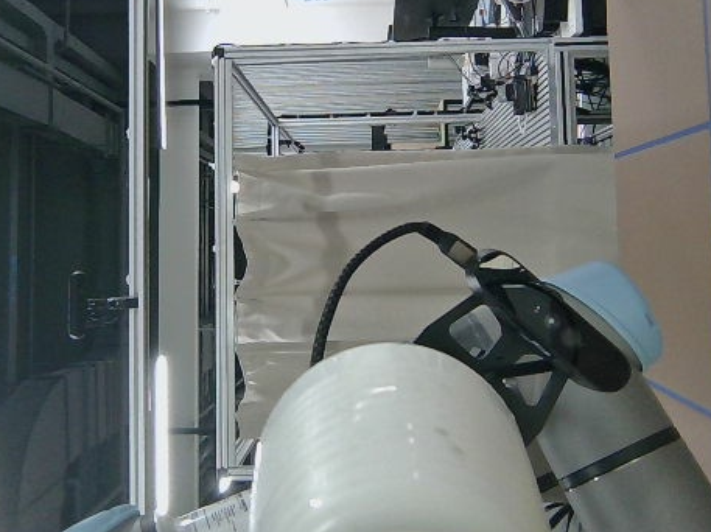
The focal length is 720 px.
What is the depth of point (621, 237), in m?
1.332
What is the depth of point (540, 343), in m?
0.369
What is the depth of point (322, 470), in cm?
18.7
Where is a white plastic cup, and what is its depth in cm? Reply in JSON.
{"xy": [395, 470], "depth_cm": 18.0}
